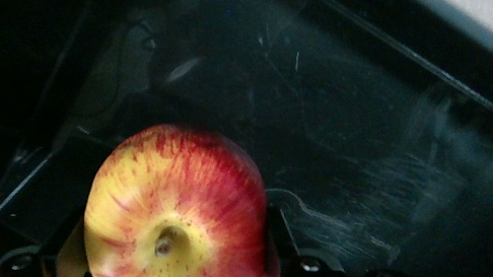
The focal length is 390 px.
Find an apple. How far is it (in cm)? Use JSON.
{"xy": [175, 207], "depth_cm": 13.1}
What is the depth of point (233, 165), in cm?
14.0
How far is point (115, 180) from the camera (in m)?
0.136
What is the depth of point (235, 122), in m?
0.213
